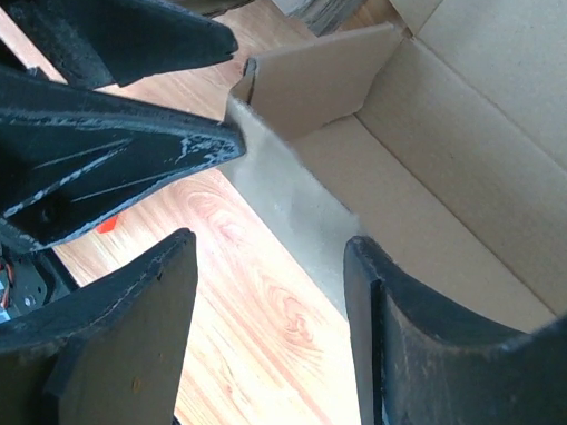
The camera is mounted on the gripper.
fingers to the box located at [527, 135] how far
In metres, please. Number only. 0.134
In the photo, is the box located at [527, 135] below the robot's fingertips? no
